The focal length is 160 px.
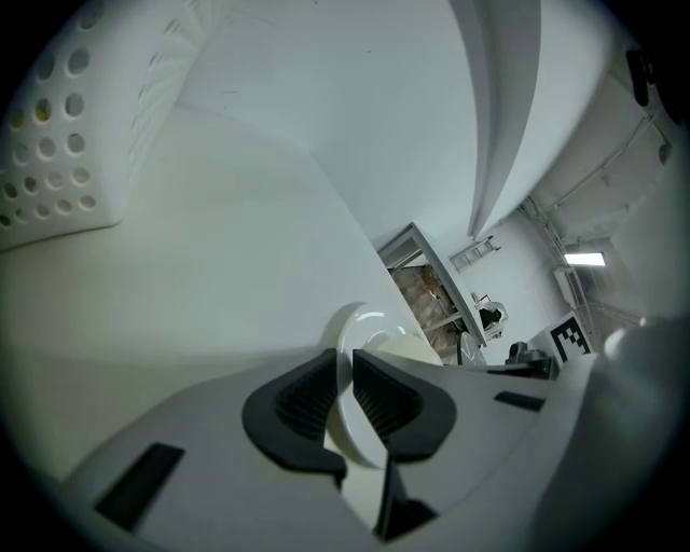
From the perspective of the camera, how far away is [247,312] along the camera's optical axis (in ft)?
0.291

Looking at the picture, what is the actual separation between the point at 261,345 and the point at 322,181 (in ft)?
1.009

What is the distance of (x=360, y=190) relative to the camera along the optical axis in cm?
59.4

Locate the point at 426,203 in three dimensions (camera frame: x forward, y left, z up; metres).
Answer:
(0.935, -0.518, 0.419)

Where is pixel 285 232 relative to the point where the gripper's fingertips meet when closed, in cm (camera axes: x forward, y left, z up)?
(4.0, 6.6, 8.9)

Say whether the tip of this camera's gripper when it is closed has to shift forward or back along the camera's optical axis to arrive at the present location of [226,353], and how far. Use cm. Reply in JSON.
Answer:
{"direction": "back", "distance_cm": 4.1}

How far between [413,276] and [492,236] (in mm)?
2769

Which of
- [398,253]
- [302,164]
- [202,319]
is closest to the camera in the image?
[202,319]

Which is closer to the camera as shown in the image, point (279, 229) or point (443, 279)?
point (279, 229)

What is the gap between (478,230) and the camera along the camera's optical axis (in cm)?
244.1

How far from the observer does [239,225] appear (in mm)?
117

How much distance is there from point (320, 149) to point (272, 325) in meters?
0.455

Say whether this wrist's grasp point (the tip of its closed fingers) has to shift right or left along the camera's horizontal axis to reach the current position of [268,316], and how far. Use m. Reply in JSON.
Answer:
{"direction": "left", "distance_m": 0.057}

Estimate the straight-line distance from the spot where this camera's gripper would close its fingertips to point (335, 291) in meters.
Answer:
0.056

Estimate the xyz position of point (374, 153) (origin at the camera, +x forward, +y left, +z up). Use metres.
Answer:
(0.461, -0.096, 0.376)

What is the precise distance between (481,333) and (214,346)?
1284 millimetres

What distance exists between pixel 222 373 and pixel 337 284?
0.390 feet

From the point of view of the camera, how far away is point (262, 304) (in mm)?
98

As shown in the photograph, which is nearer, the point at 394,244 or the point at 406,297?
the point at 394,244

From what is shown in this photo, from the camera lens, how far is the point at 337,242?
206 millimetres

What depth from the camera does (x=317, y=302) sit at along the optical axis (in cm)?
13.1

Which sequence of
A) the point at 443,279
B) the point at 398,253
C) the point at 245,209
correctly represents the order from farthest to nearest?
the point at 398,253
the point at 443,279
the point at 245,209

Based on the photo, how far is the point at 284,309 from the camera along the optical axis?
10.7cm

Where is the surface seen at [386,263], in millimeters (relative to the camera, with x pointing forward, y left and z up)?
(1785, -463, 59)

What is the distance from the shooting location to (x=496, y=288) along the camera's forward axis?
126.83 inches

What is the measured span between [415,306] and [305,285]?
233.3cm
